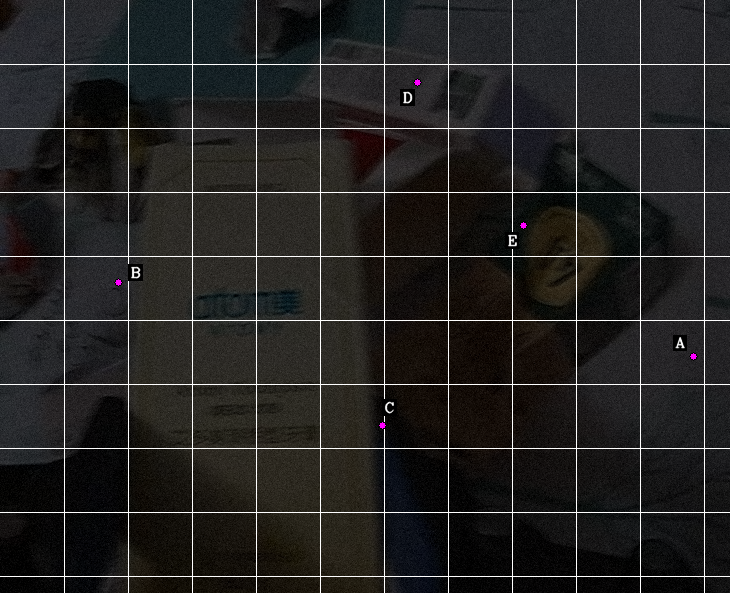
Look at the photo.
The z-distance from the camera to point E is 17.3 cm.
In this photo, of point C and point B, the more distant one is point B.
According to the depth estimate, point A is 16.8 cm from the camera.
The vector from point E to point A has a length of 7.4 cm.
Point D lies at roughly 20.8 cm from the camera.
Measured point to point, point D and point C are 14.5 cm apart.
